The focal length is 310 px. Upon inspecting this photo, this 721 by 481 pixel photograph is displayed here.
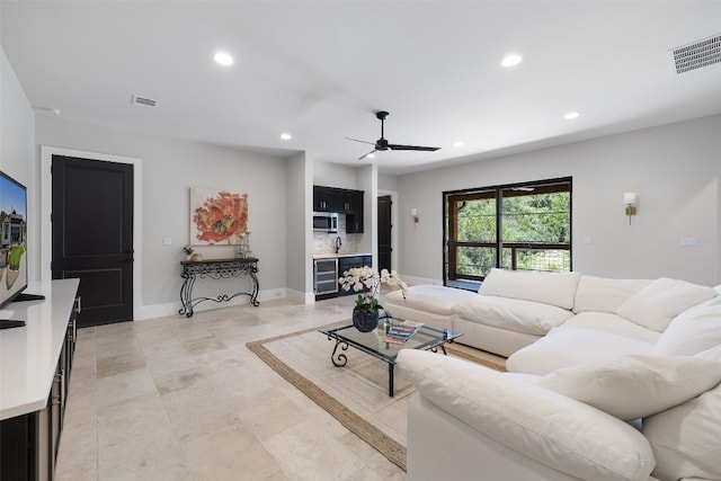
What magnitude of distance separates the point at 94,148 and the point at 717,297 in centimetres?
653

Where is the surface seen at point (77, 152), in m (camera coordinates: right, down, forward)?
(-3.68, -1.14, 4.08)

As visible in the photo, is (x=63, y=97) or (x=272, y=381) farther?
(x=63, y=97)

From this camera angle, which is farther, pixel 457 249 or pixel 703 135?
pixel 457 249

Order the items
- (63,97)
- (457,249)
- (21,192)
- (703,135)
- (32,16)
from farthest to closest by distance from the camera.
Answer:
1. (457,249)
2. (703,135)
3. (63,97)
4. (21,192)
5. (32,16)

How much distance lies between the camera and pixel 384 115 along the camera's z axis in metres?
3.77

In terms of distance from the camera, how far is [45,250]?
385 cm

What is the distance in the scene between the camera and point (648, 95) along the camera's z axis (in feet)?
11.1

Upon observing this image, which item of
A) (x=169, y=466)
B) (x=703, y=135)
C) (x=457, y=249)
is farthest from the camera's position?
(x=457, y=249)

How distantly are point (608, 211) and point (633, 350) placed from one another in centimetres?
359

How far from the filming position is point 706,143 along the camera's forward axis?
4.03 m

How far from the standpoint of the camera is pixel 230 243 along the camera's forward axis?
5.38m

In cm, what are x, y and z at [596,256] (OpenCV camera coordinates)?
(372, 25, 495)

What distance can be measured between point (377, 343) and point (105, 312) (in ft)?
13.1

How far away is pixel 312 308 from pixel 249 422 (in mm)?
3164

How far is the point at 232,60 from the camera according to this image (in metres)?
2.64

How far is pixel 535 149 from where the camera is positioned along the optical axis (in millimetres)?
5574

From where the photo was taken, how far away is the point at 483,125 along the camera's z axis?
14.0ft

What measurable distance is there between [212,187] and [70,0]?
3.28 meters

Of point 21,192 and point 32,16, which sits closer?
point 32,16

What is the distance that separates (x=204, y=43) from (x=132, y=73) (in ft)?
3.21

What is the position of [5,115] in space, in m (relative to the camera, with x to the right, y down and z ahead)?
(-2.94, -1.03, 2.59)

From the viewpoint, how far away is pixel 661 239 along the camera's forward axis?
14.3 feet
